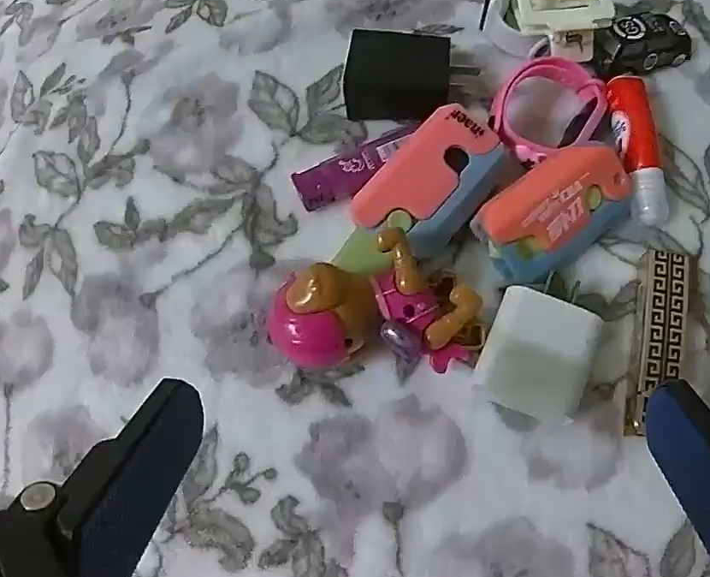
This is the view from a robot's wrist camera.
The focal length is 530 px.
Depth estimate for the surface at (654, 517), please.
[a] 17.8 cm
[b] 31.3 cm
[a] 17.8 cm
What depth does the camera see the surface at (212, 392) at?
[a] 2.4 cm
[b] 5.1 cm
[c] 10.7 cm
[d] 22.5 cm
[d] 22.5 cm
Measure how far the surface at (272, 400) and the surface at (654, 517) are from each other.
[a] 28.6 cm
[b] 16.9 cm
[b] 16.9 cm
As seen in the photo, which lies farther from the camera: the surface at (477, 509) or the surface at (535, 112)?
[a] the surface at (535, 112)
[b] the surface at (477, 509)
[a] the surface at (535, 112)
If I'm looking through this camera, how far away is the surface at (272, 400)?
[a] 22.0 cm
[b] 31.0 cm
[a] 22.0 cm
If I'm looking through this camera, how far away is the surface at (377, 408)?
[a] 21.3 cm
[b] 12.4 cm
[c] 7.2 cm
[d] 36.6 cm
[a] 21.3 cm
How far apart, point to point, are the surface at (377, 408) and the surface at (477, 509)?
[a] 5.8 cm
[b] 29.9 cm
[c] 17.3 cm
[d] 10.0 cm
[a] 5.8 cm
Would you say the surface at (691, 93) sits under 50 cm away from the camera?
[a] No
[b] Yes
[b] Yes
